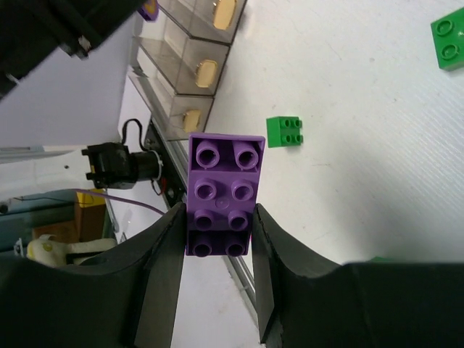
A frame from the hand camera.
Moving the green brick @ (283, 128) horizontally to reach the yellow block @ (85, 201): right or left?
left
In the image, to move the green brick @ (283, 128) to the yellow block @ (85, 201), is the direction down or up?
down
Would the green brick @ (283, 128) turn out narrow enough for fingers spreading to 8 centimetres? True or false?
True
With the purple lego @ (225, 162) as reference, answer right or left: where is the yellow block @ (85, 201) in the image?
left
